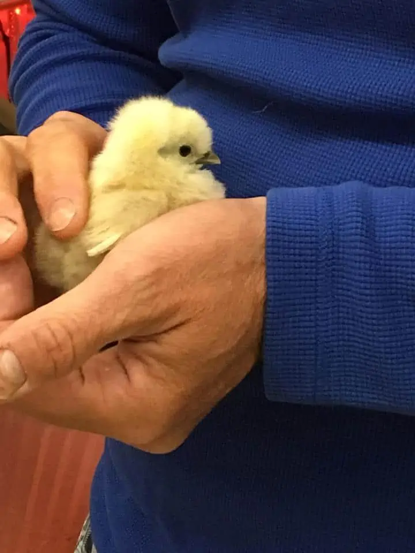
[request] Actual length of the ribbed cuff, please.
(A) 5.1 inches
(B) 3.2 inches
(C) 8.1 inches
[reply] B
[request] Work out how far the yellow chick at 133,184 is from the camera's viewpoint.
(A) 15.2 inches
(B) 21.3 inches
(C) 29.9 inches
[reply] A
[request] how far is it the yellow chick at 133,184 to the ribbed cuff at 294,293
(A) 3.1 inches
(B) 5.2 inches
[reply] A
